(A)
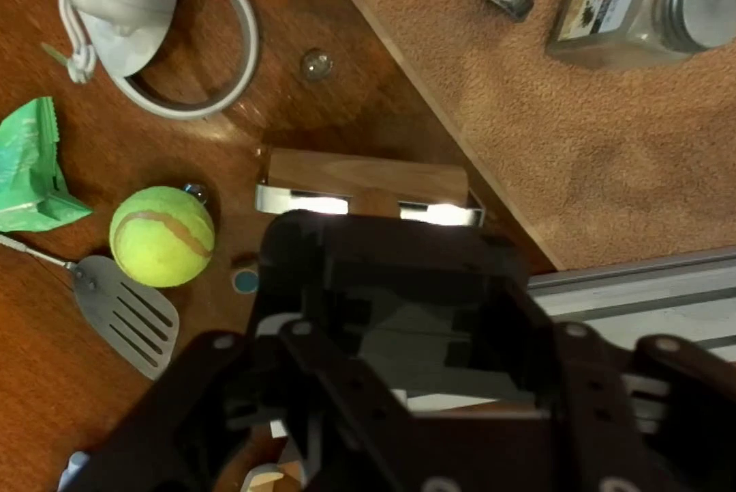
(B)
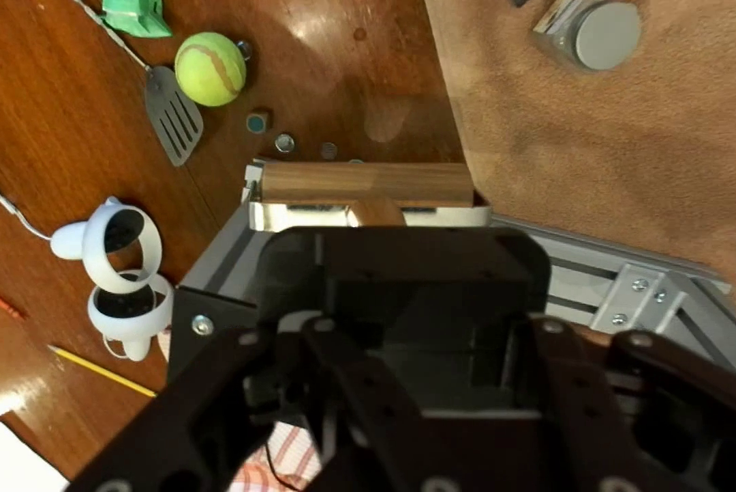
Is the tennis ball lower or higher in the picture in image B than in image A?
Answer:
higher
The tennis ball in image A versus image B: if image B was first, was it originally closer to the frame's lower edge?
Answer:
no
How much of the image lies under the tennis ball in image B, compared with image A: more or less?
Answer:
more
